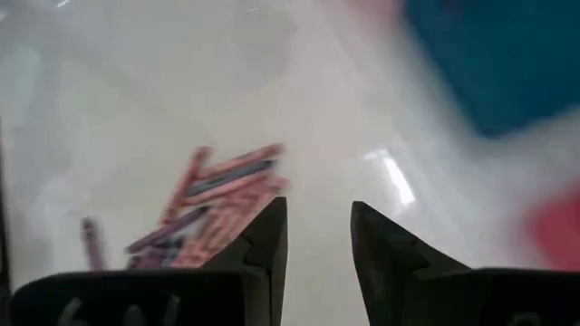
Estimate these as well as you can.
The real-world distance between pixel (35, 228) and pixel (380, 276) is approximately 37.9 cm.
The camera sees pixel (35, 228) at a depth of 31.0 cm.
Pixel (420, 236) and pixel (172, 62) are 31.9 cm apart.
